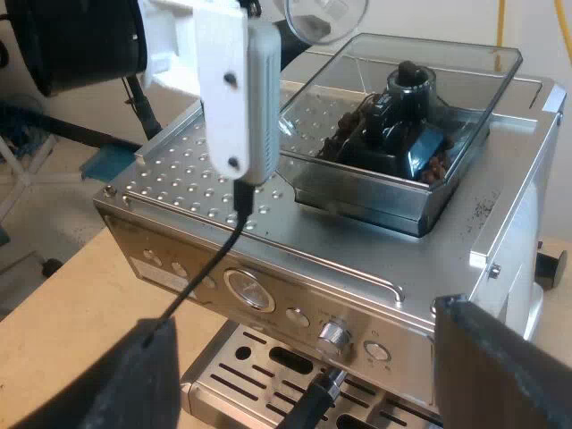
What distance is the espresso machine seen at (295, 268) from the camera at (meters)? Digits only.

0.355

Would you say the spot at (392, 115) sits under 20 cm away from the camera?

no

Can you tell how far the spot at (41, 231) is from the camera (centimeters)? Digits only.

220.6

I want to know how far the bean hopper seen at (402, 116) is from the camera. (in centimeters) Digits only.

38.5

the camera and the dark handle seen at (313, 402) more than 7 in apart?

yes

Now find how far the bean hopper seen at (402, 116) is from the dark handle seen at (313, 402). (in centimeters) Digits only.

24.8

